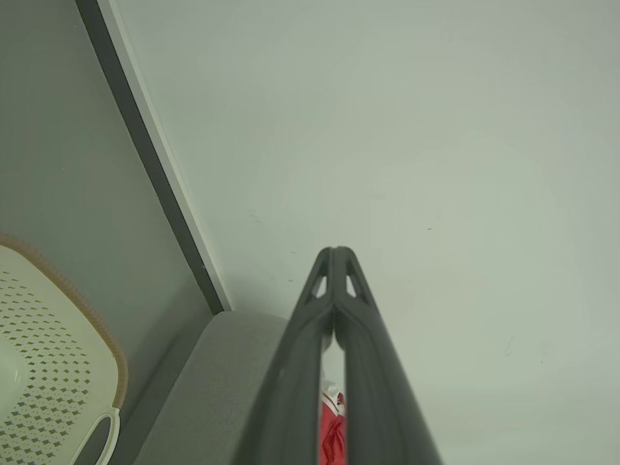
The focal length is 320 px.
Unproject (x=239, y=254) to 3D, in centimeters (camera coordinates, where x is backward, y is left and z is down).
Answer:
(-76.0, 16.6, 5.2)

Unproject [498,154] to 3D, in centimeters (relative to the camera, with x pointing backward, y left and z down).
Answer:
(-55.8, -35.4, -14.6)

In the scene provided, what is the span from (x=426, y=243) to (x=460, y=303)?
177 mm

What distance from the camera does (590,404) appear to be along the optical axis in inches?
32.56

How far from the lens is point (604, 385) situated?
787mm

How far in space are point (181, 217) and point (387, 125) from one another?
484 millimetres

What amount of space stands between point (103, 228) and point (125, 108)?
8.99 inches

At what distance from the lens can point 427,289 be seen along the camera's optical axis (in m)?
0.726

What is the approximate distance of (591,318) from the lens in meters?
0.681

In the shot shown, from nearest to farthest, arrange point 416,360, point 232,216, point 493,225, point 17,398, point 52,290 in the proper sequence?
point 52,290
point 17,398
point 493,225
point 232,216
point 416,360

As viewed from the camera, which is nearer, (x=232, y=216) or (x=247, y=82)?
(x=247, y=82)

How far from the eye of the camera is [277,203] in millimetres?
679

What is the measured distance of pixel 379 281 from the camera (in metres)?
0.754

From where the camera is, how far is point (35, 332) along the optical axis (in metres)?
0.392

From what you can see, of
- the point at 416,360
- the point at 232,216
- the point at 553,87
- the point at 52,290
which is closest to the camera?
the point at 52,290

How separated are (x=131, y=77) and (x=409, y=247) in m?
0.642

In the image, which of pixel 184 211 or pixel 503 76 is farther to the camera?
pixel 184 211

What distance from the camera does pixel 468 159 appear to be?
583 mm

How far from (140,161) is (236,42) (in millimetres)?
328

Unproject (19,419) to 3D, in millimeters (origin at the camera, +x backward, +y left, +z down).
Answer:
(-403, 385, 247)

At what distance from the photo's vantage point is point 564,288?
24.90 inches

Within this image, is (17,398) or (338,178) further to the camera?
(338,178)

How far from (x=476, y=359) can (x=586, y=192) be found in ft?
1.612
